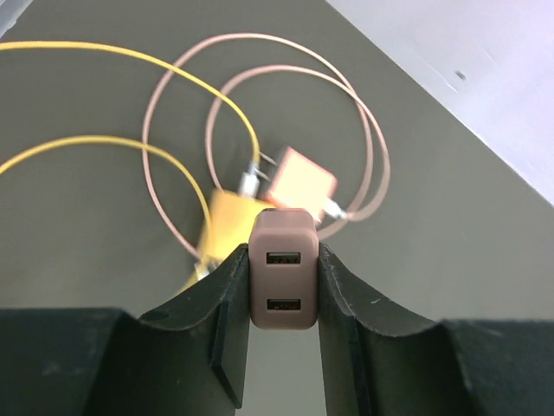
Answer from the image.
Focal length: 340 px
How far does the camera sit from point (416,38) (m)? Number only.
0.292
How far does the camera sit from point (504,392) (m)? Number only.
0.029
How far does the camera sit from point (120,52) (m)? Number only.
0.216
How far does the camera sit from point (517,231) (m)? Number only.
0.377
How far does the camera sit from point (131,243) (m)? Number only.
0.209
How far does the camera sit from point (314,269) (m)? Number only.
0.125
